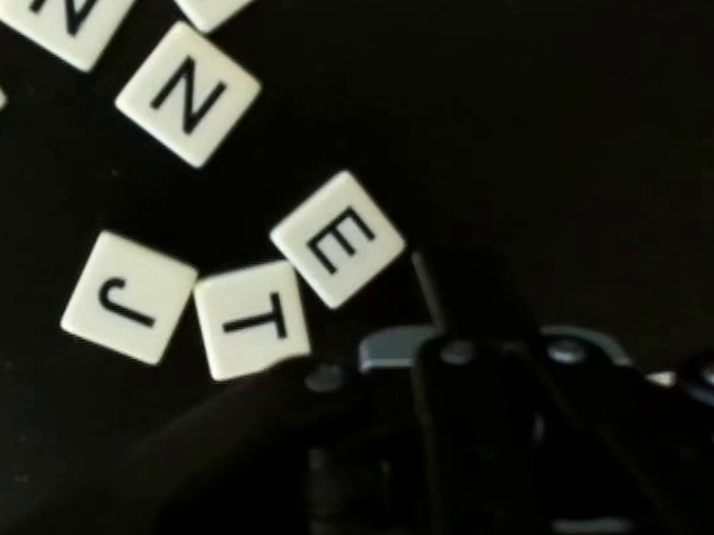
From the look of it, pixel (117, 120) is 162 mm from the camera.
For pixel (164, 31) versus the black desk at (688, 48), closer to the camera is pixel (164, 31).
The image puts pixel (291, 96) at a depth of 169 mm.
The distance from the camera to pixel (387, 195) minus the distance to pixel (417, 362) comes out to 48 mm.
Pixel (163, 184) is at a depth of 166 mm.
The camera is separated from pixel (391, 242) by 177 mm.
